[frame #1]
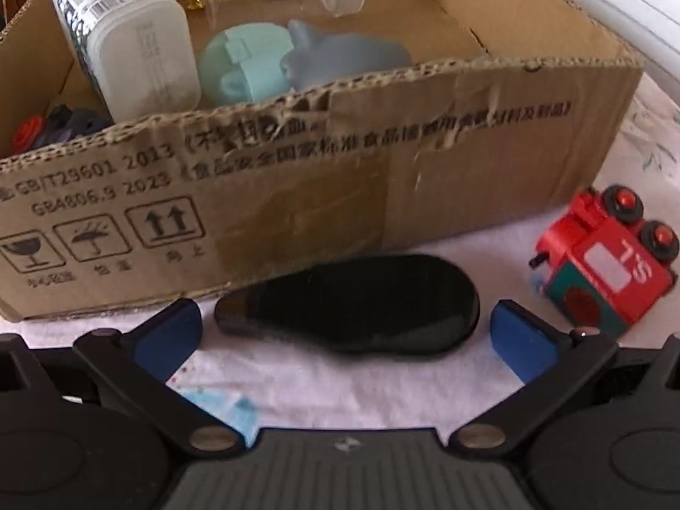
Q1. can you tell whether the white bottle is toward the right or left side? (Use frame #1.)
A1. Left

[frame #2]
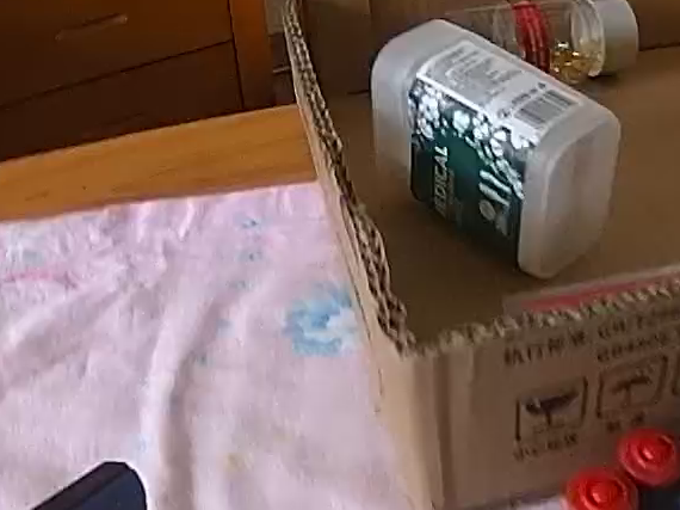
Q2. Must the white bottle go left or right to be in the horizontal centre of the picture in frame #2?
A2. Left

